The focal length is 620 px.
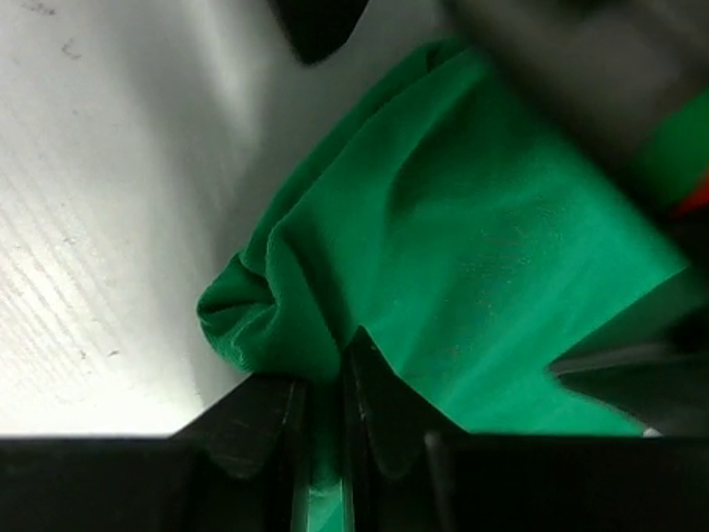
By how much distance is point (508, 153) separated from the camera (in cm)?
14.7

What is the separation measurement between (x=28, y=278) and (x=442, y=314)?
110mm

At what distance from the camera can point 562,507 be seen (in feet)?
0.105

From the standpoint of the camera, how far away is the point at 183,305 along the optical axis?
0.180 metres

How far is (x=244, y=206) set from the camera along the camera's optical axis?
16.8 cm

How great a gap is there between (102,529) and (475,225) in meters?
0.137

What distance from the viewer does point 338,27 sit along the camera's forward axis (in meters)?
0.143

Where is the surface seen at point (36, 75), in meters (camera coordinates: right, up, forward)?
(-0.069, 0.041, 0.127)

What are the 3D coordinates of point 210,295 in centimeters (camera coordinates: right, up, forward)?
(-3.1, -0.6, 12.9)

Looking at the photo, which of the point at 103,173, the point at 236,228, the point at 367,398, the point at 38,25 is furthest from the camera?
the point at 236,228

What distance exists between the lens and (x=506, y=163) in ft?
0.487

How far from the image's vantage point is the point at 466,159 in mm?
147

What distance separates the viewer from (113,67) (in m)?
0.133

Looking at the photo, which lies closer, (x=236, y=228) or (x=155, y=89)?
(x=155, y=89)

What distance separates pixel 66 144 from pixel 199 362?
84 mm

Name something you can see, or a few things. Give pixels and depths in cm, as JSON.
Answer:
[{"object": "green shirt", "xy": [456, 233], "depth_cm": 15.9}]

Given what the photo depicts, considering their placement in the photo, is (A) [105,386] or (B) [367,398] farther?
(A) [105,386]

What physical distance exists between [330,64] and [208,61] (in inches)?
1.21
